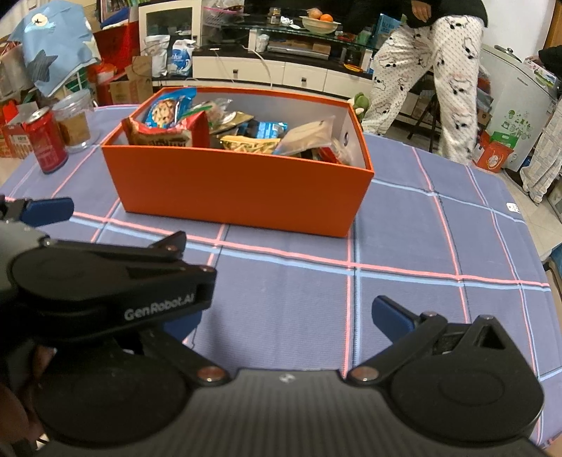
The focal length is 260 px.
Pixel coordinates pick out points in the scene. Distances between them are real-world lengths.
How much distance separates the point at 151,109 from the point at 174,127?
0.12m

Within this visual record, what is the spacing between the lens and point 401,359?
0.201 feet

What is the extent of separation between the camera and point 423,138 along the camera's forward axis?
1.41 m

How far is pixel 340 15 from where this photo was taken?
1.14 meters

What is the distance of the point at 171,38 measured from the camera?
1.20 metres

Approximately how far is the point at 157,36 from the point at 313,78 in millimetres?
1047

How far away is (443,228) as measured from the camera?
347 millimetres

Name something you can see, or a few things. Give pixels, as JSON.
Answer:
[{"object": "person", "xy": [422, 66]}]

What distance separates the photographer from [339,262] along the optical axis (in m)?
0.29

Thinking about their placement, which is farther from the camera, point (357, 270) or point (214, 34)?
point (214, 34)

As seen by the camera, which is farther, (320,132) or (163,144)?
(320,132)

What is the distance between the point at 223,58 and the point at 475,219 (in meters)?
1.49

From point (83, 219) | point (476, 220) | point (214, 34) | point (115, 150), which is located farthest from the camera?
point (214, 34)

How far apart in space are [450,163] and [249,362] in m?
0.55

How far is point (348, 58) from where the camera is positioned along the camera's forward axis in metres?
1.28

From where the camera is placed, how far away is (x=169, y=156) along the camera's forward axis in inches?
8.75

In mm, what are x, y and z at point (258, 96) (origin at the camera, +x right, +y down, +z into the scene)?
(-45, -193, 333)

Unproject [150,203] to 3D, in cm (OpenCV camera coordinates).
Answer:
(-16.4, -3.4, 27.3)
